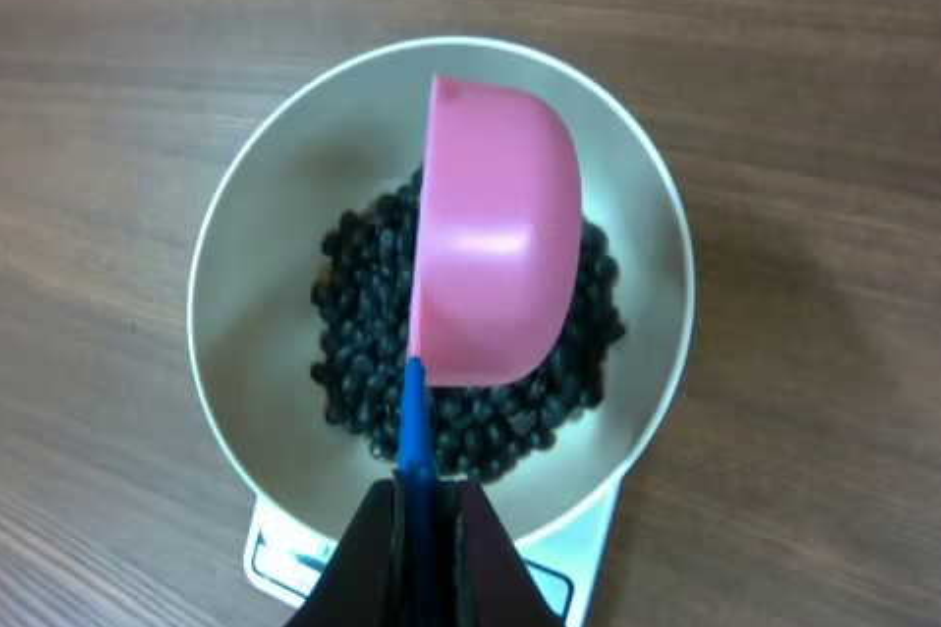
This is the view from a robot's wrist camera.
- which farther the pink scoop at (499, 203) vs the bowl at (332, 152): The bowl.
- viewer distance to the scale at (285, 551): 28.9 cm.
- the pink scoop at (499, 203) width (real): 3.3 cm.
